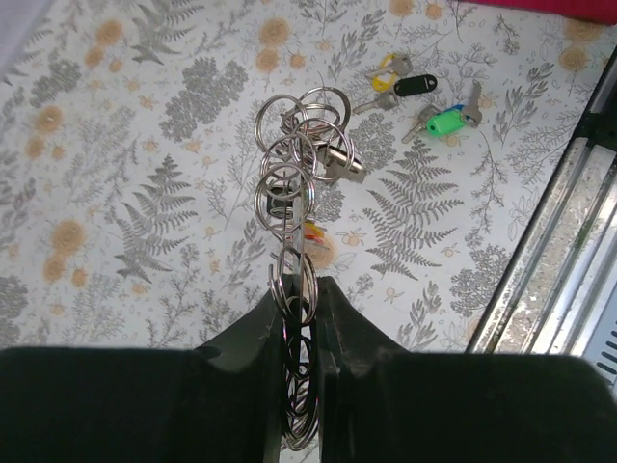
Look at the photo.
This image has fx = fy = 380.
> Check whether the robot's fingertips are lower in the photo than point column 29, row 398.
no
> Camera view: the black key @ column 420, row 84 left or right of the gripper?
right
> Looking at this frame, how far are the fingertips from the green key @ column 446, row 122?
327 mm
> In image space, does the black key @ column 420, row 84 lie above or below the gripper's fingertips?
above
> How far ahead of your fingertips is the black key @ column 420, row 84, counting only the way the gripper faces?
324 mm
